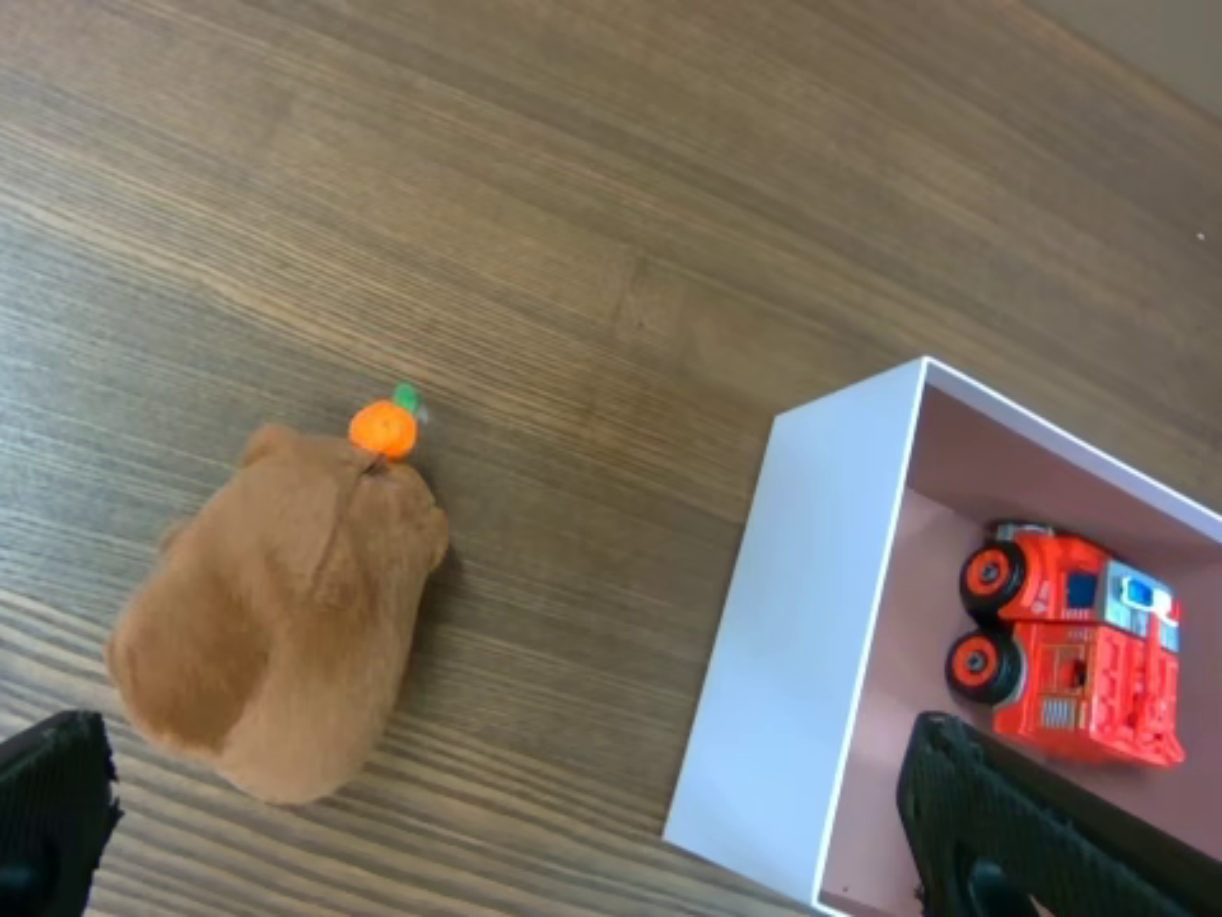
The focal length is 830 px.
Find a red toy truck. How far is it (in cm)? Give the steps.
Location: (1065, 661)
Edges: (1058, 754), (1092, 542)
Size in pixels = sqrt((1092 - 1058)^2 + (754 - 542)^2) = 215 px
Physical size: about 9.1 cm
Depth = focal length * physical size / size in pixels = 830 * 9.1 / 215 = 35.1 cm
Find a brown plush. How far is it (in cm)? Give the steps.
Location: (263, 635)
Edges: (206, 762), (361, 453)
Size in pixels = sqrt((361 - 206)^2 + (762 - 453)^2) = 346 px
Physical size: about 10.0 cm
Depth = focal length * physical size / size in pixels = 830 * 10.0 / 346 = 24.0 cm
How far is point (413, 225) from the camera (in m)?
0.345
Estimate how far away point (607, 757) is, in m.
0.324
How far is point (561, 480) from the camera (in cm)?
34.2
